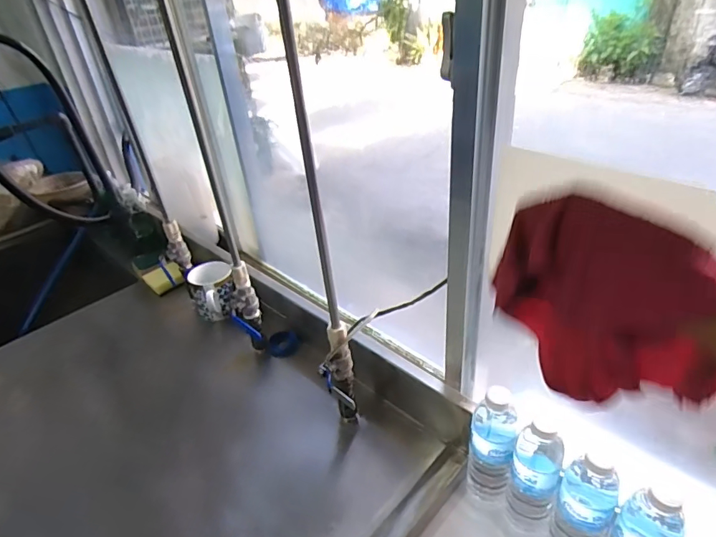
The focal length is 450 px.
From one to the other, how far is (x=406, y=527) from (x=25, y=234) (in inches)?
50.59

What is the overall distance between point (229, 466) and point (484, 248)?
521mm

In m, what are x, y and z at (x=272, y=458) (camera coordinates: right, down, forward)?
(-0.138, 0.309, 0.742)

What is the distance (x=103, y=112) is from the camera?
147.0 cm

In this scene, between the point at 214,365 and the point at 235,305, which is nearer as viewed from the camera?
the point at 235,305

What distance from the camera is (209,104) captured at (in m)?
0.959

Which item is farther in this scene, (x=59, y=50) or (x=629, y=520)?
(x=59, y=50)

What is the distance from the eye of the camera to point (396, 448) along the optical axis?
0.799 metres

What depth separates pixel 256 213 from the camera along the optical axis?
106.3cm

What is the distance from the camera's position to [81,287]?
1388 mm

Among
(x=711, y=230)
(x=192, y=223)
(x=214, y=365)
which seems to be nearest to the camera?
(x=711, y=230)

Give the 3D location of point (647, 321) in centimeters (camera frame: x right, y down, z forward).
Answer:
(25.5, 4.7, 38.6)

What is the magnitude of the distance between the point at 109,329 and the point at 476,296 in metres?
0.835

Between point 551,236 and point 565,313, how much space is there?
0.085m

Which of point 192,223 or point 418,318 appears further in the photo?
point 418,318

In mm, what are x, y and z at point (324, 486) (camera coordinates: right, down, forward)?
(-50, 336, 697)

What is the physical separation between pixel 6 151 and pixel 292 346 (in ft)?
3.703

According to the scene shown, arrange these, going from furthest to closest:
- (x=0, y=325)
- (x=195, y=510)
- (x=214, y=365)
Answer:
1. (x=0, y=325)
2. (x=214, y=365)
3. (x=195, y=510)

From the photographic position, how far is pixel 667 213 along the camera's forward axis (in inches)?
14.23

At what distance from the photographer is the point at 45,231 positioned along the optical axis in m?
1.323

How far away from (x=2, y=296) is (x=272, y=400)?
0.951 m

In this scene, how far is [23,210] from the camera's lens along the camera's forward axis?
4.320 feet

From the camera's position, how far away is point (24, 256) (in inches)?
51.54
